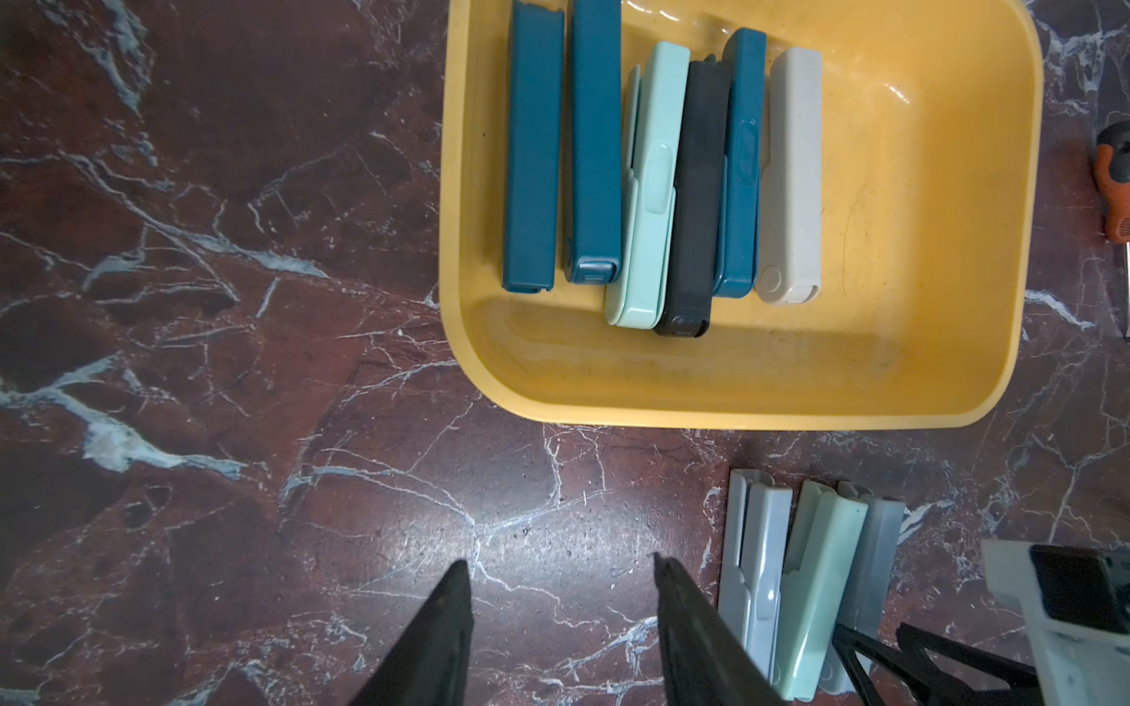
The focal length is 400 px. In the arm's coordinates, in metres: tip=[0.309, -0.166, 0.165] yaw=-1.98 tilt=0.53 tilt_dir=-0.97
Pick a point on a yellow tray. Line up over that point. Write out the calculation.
Yellow tray: pixel (916, 380)
Going straight down, the gripper lands at: (489, 435)
Error right in the picture ~ 0.299 m
Error up in the picture ~ 0.025 m
Picture right, in the arm's axes = (cos(yaw), sin(yaw)) = (cos(-1.98), sin(-1.98)) = (-0.398, -0.917)
Picture up, in the arm's axes = (-sin(yaw), cos(yaw)) = (0.917, -0.398)
Move = error right * picture right + error up * picture up = 0.299 * (-0.398, -0.917) + 0.025 * (0.917, -0.398) = (-0.096, -0.284) m
Goal = tip + move = (0.309, -0.166) + (-0.096, -0.284) = (0.213, -0.450) m
Length of the move = sqrt((-0.096)**2 + (-0.284)**2) = 0.300 m
Already lined up (within 0.02 m)? 0.300 >= 0.02, so no
